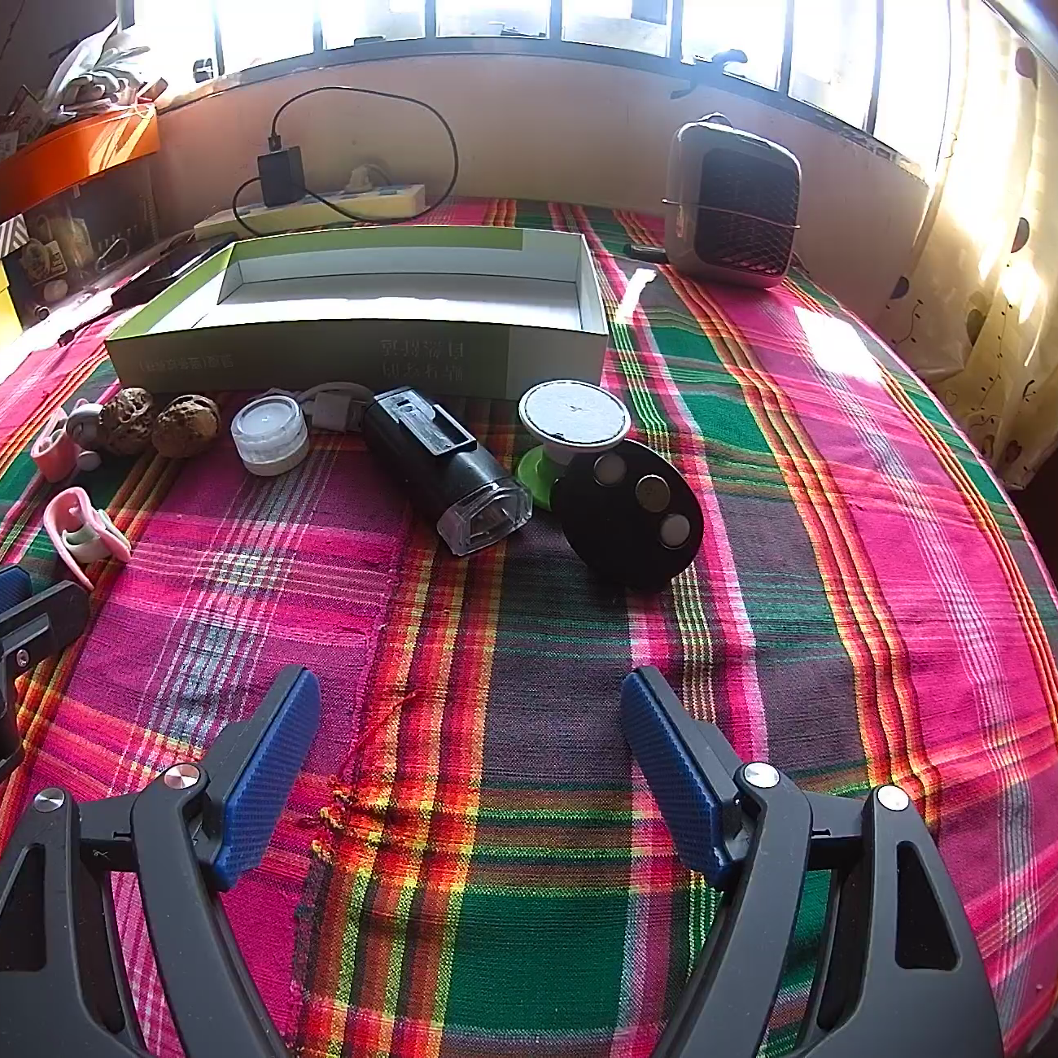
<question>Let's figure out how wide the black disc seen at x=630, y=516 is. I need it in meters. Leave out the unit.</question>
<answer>0.046</answer>
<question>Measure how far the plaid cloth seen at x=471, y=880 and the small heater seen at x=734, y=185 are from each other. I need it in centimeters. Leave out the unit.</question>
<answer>42.0</answer>
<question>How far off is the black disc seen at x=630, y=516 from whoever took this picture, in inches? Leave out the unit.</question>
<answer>5.4</answer>
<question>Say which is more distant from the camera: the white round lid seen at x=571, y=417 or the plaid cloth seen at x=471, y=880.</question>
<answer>white round lid</answer>
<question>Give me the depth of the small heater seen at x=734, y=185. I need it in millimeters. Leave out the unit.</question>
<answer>254</answer>
